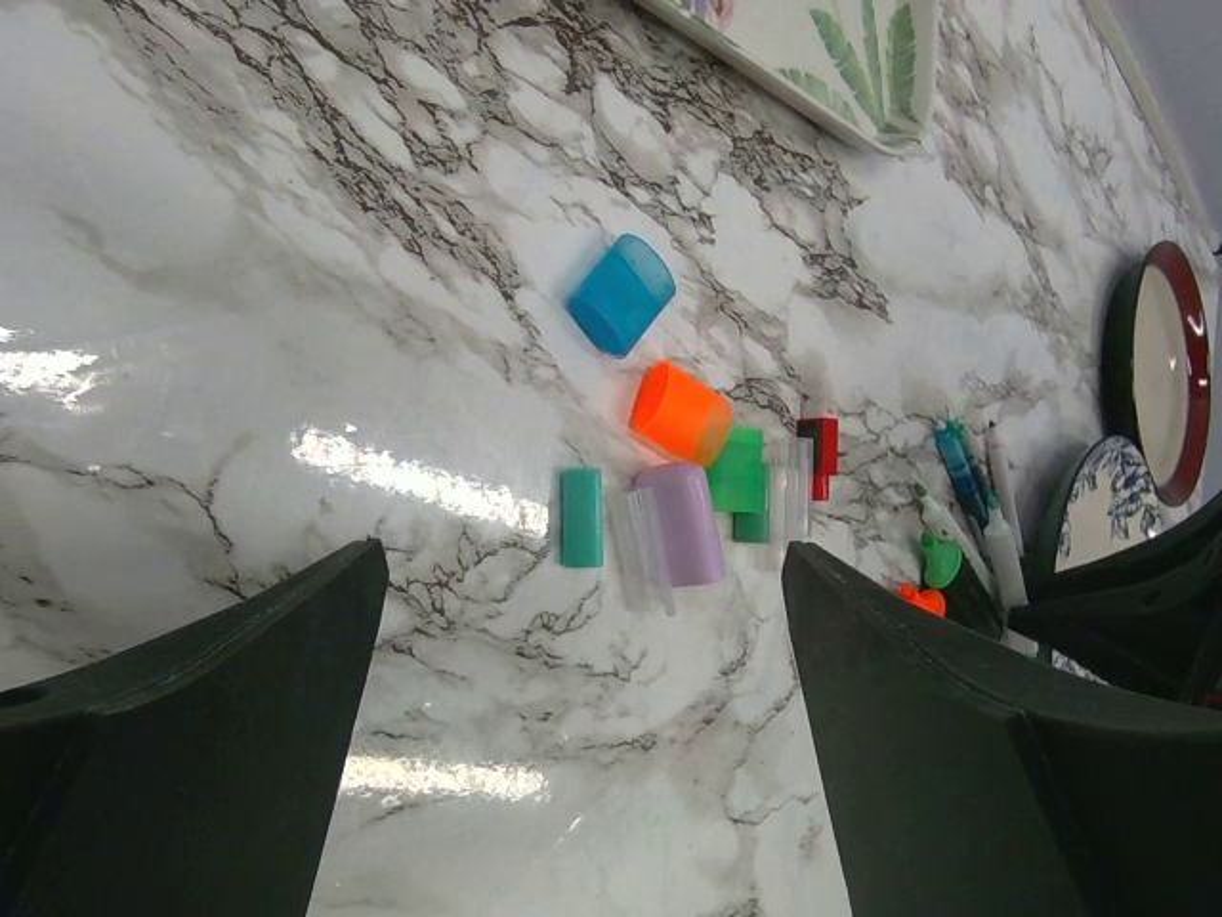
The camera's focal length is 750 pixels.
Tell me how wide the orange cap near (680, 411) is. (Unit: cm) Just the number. 3.4
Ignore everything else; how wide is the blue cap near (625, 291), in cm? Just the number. 3.4
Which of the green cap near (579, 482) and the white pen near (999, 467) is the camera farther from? white pen
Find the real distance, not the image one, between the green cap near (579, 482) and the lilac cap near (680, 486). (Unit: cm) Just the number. 3.3
